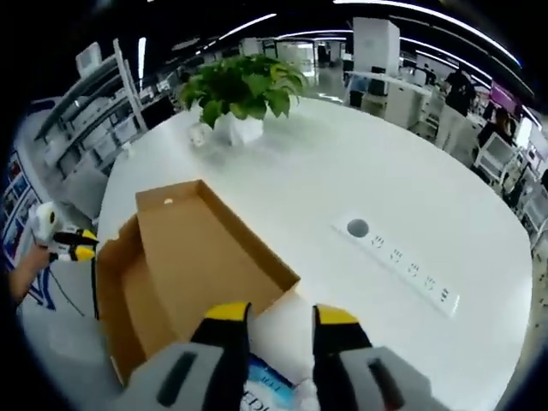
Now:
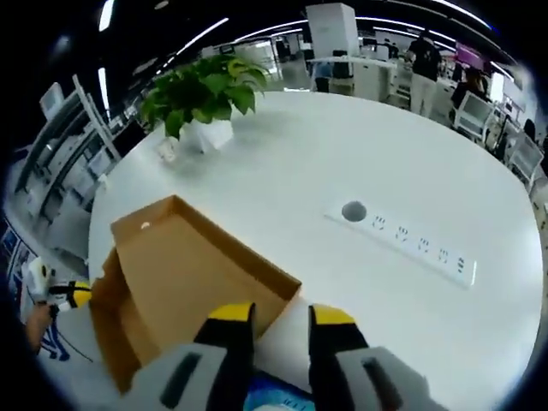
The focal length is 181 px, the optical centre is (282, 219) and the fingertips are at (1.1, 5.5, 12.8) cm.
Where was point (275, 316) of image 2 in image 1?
[273, 303]
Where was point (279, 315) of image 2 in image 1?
[274, 302]
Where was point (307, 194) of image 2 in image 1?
[320, 204]
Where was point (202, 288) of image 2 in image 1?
[213, 267]
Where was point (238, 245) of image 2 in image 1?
[252, 237]
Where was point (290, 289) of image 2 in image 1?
[290, 283]
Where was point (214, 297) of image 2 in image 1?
[223, 282]
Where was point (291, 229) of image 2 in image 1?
[300, 232]
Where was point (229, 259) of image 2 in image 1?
[241, 247]
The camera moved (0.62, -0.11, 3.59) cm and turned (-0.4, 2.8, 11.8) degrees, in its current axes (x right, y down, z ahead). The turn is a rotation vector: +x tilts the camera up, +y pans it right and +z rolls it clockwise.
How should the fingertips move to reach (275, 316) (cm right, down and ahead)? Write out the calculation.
Same point in image 1: (273, 303)
Lens distortion: too large to triangulate
Estimated depth ≈ 19.3 cm
Right of the camera ≈ -0.8 cm
Down from the camera ≈ 11.5 cm
From the fingertips = (right, down, depth) − fingertips = (-0.8, 11.5, 19.3) − (1.1, 5.5, 12.8) = (-1.9, 6.0, 6.5) cm
Would closing now pinch that exact spot? no
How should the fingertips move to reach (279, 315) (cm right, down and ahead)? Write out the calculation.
Same point in image 1: (274, 302)
Lens distortion: too large to triangulate
Estimated depth ≈ 14.6 cm
Right of the camera ≈ -0.3 cm
Down from the camera ≈ 8.5 cm
From the fingertips = (right, down, depth) − fingertips = (-0.3, 8.5, 14.6) − (1.1, 5.5, 12.8) = (-1.4, 3.0, 1.8) cm
Would closing now pinch that exact spot? no
